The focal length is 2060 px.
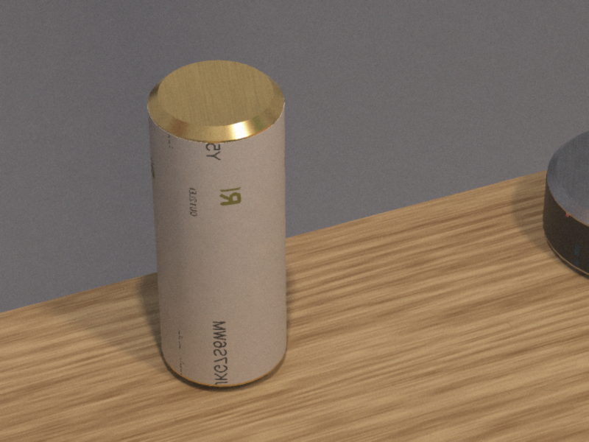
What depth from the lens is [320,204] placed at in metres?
2.071

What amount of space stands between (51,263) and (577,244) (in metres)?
1.150

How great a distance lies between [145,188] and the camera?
2.092 m

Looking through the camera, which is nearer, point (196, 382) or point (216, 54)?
point (196, 382)

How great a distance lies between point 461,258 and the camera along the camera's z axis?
3.044 feet

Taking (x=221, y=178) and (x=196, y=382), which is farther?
(x=196, y=382)

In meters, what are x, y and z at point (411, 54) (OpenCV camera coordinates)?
(0.129, -0.184, 2.283)

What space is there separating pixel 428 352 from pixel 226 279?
0.108 meters

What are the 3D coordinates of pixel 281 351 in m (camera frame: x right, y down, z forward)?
(-0.005, 0.055, 0.866)

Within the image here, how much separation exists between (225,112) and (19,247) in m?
1.259

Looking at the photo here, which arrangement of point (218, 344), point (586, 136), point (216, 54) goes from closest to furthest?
point (218, 344) → point (586, 136) → point (216, 54)

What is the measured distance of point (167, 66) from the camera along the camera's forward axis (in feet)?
7.436

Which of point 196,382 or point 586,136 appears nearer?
point 196,382

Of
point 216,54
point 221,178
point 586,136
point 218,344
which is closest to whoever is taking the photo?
point 221,178

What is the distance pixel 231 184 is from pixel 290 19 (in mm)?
1564

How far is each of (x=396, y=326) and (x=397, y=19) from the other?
1476 millimetres

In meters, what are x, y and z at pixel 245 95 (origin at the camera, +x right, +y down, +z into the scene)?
(-0.019, -0.048, 0.795)

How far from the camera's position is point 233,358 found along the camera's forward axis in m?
0.847

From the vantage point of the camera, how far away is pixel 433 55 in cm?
228.2

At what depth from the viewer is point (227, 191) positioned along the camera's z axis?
0.793 metres

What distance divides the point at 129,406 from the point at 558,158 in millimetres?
228

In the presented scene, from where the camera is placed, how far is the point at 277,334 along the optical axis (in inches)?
33.72

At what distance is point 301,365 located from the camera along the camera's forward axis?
2.863ft
